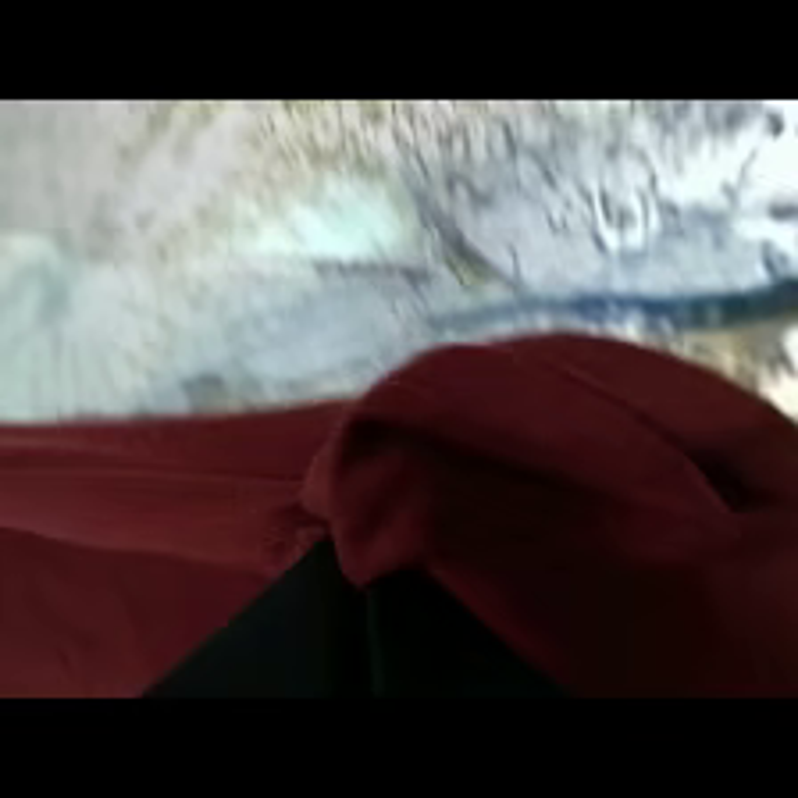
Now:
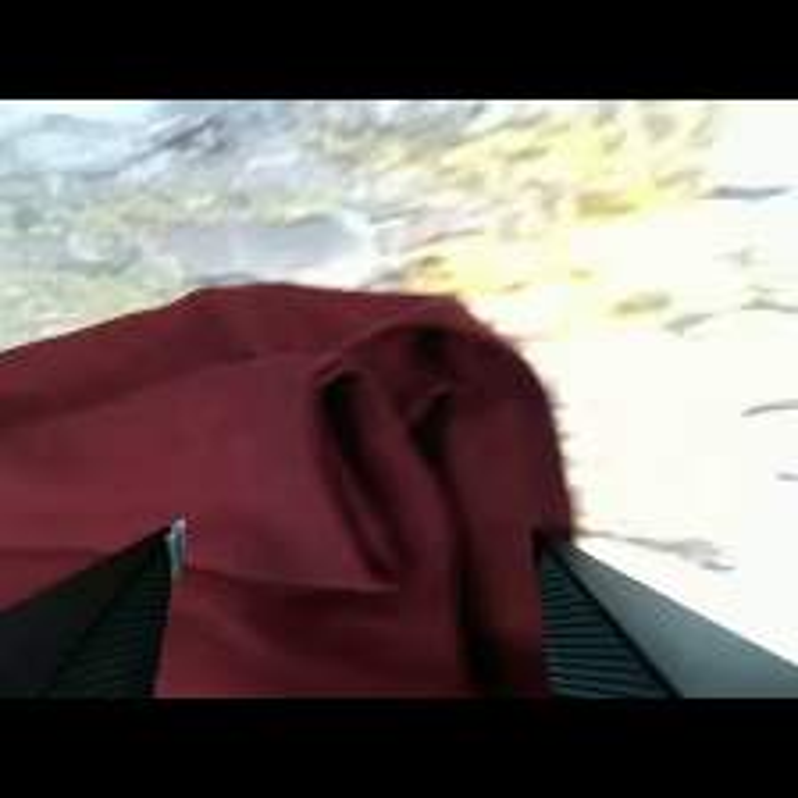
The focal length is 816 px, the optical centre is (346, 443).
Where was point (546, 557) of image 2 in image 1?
on the gripper
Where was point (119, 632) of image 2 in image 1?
on the gripper
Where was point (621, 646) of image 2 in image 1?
on the gripper
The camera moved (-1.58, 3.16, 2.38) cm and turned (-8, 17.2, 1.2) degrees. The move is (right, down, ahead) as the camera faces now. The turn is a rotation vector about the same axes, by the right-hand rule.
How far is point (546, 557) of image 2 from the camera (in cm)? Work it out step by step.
Same point in image 1: it moves with the camera, so can't triangulate
Depth by eye ≈ 18.2 cm
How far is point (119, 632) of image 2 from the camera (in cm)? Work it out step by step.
Same point in image 1: it moves with the camera, so can't triangulate
Depth by eye ≈ 15.5 cm
